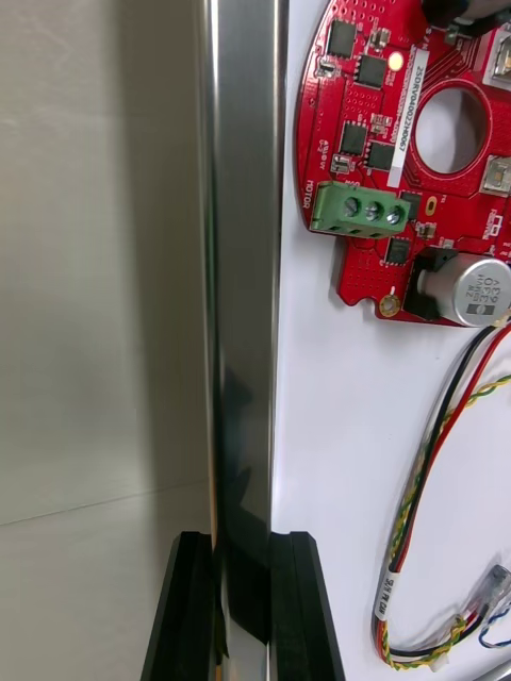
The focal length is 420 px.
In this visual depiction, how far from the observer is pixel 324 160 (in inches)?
4.41

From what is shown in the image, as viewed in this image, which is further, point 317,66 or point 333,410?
point 333,410

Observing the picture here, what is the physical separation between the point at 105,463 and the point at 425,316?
10.0cm

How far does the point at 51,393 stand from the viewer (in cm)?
10.1

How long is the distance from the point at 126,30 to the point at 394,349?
117 mm

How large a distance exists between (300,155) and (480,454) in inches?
5.58

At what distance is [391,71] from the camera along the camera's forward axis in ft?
0.358

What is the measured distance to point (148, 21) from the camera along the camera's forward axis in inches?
3.36

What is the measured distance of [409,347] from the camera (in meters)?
0.146

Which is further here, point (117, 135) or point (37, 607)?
point (37, 607)

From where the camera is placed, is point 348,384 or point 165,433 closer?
point 165,433

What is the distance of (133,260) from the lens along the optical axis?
0.099 metres

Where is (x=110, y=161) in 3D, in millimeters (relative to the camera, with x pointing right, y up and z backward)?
(-30, 39, -91)

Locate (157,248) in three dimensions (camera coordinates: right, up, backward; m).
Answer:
(-0.021, 0.022, -0.100)

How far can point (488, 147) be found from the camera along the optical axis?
0.400 ft

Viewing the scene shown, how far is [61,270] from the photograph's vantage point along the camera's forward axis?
93mm

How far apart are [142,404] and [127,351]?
15 mm
